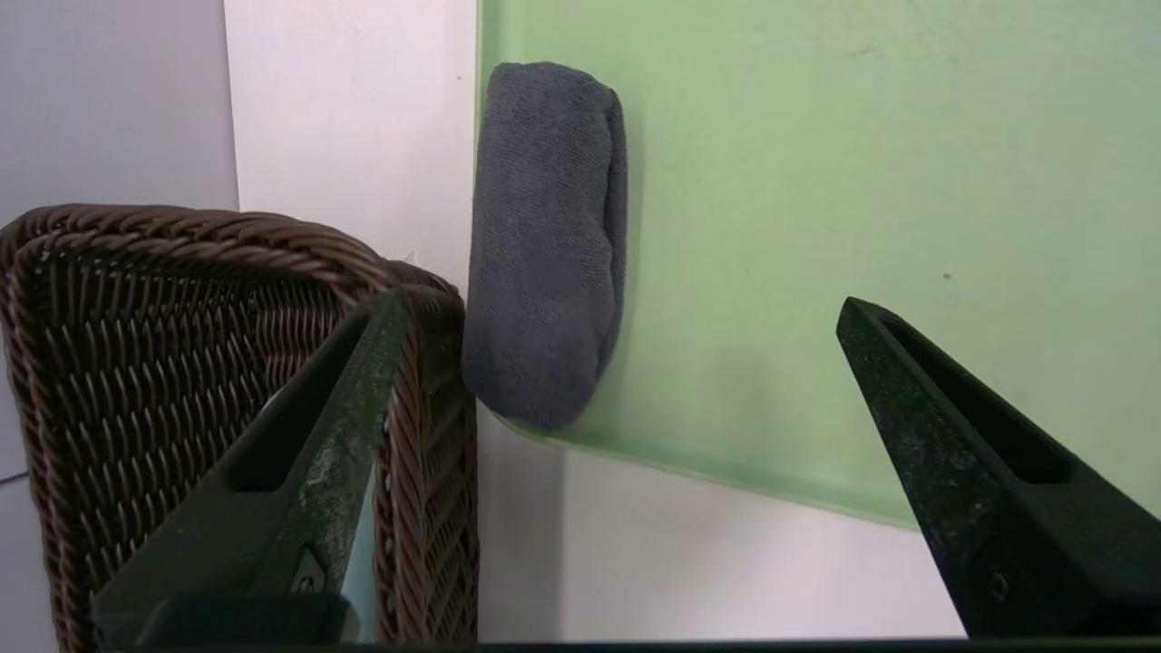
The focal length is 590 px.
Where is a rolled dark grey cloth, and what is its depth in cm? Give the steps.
Position in the image: (546, 239)
Edge pixels: (536, 430), (560, 65)
Size in the image = √((560 − 536)² + (430 − 65)²) = 366 px
Actual size ≈ 12.8 cm
Distance = focal length × actual size ÷ size in the image = 590 × 12.8 ÷ 366 = 20.6 cm
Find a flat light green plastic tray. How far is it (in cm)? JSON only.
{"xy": [862, 182], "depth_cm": 19.8}
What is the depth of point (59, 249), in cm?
22.9
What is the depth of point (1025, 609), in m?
0.071
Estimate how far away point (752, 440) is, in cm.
23.0
